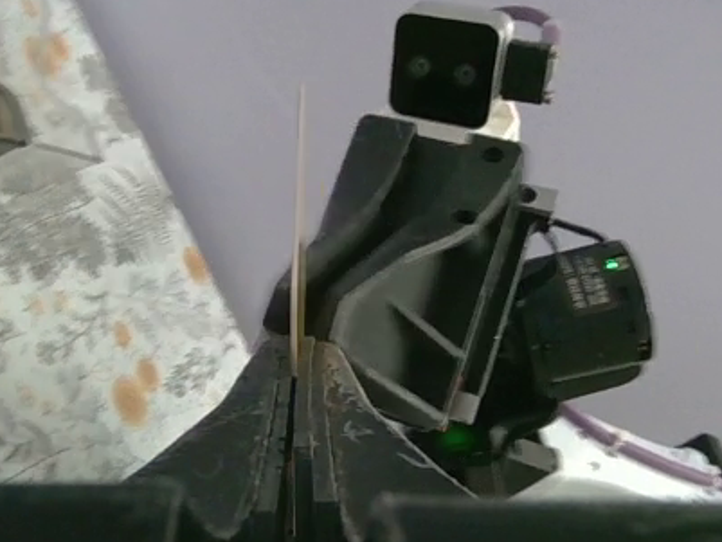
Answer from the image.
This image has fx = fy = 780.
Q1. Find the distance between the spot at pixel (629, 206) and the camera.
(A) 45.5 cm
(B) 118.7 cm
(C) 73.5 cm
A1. (C) 73.5 cm

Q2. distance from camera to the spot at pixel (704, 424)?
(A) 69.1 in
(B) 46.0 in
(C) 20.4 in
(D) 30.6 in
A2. (D) 30.6 in

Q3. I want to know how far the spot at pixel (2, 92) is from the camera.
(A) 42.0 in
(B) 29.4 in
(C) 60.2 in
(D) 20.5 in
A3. (D) 20.5 in

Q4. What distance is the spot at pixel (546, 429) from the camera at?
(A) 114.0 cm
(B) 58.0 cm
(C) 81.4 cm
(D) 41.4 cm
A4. (D) 41.4 cm

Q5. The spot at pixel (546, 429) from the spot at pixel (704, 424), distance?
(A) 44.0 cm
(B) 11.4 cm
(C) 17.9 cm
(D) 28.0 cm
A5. (A) 44.0 cm

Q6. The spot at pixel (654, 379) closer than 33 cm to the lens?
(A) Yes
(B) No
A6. (B) No

